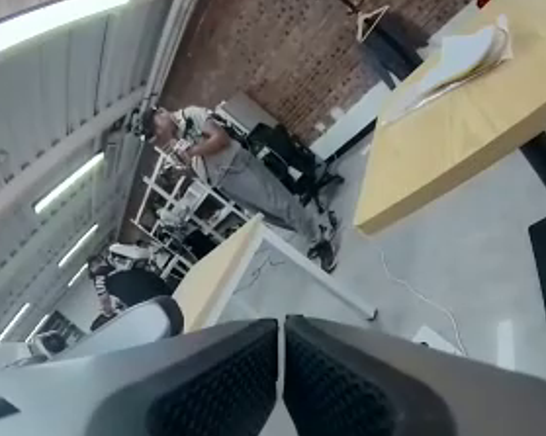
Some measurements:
**Question:** In terms of distance from the camera, does the yellow table located at <515, 90> exceed point <327, 100>? Answer yes or no.
**Answer:** no

**Question:** depth from camera for point <288, 307>
**Answer:** roughly 2.39 m

**Question:** What's the distance from my viewpoint to point <253, 276>?
**Answer:** roughly 3.51 m

**Question:** Which object lies further away from the lens, point <59, 73> or point <357, 298>?
**Answer:** point <59, 73>

**Question:** Work out how far point <47, 167> is from the camera's viewpoint.
**Answer:** roughly 3.17 m

**Question:** Say how far point <288, 307> is from the yellow table located at <515, 90>.
**Answer:** roughly 2.27 m

